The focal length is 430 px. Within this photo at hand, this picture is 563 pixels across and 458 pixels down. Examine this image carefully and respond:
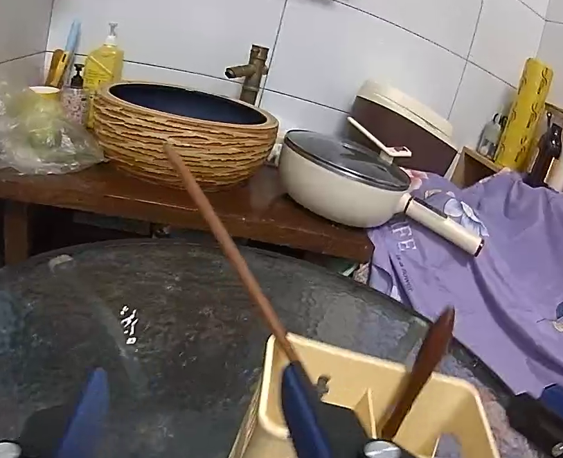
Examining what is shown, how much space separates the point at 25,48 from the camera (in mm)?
772

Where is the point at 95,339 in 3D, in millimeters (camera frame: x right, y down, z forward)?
(-183, 109, 383)

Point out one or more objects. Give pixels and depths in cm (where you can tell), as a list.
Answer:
- long brown chopstick (231, 252)
- dark wooden spoon (422, 367)
- round glass table (30, 350)
- lidded white pan (342, 176): 77.4 cm
- woven-look basin (186, 131): 68.8 cm

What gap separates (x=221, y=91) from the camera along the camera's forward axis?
1081 mm

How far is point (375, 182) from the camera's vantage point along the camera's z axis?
2.574ft

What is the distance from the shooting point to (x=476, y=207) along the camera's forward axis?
1.06 m

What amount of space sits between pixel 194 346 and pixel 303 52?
90.4cm

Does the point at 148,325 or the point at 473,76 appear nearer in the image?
the point at 148,325

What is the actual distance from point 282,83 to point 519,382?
91.6cm

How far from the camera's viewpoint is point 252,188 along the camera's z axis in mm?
891

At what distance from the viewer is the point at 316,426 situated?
0.09m

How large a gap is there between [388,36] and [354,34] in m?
0.10

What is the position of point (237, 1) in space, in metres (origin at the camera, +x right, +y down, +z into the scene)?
(-0.088, -0.589, 0.984)

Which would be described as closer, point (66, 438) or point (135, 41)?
point (66, 438)

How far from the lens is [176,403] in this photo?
1.145 feet

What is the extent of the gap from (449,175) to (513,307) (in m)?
0.69

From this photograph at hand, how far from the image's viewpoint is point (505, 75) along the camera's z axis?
122.6 centimetres

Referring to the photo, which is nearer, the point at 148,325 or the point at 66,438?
the point at 66,438
